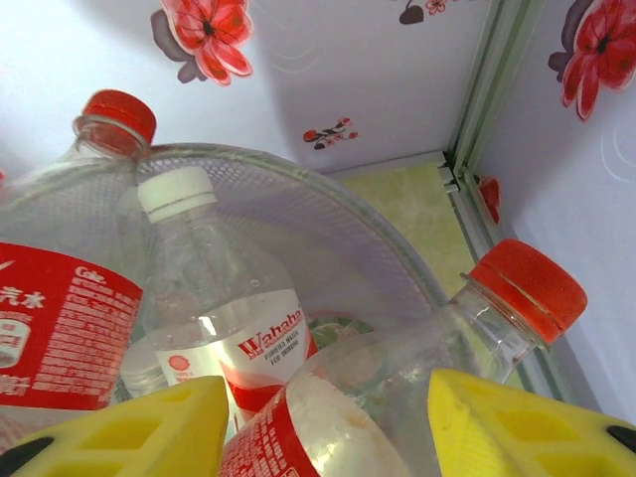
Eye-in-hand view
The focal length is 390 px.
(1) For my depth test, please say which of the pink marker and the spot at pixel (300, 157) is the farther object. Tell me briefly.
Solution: I can't find the pink marker in this picture.
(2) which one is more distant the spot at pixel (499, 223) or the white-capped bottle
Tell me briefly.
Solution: The spot at pixel (499, 223) is deeper.
